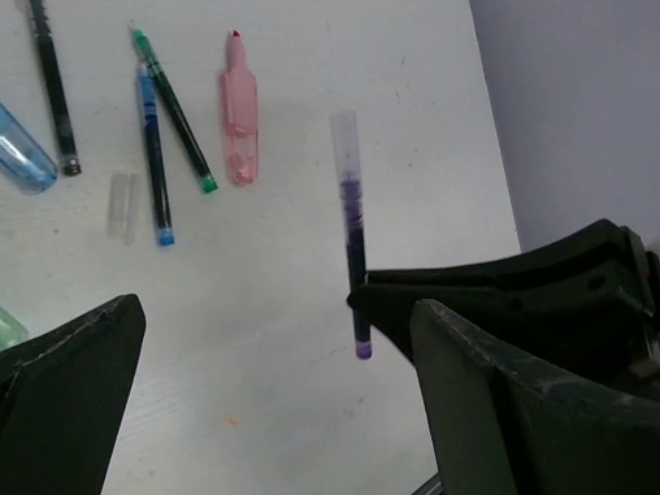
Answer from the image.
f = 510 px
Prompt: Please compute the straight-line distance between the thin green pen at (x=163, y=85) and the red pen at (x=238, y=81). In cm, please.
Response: Approx. 6.0 centimetres

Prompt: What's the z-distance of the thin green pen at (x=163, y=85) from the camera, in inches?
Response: Approx. 13.3 inches

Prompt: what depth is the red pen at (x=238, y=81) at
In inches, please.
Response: Approx. 14.7 inches

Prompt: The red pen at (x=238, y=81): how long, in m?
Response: Approx. 0.116 metres

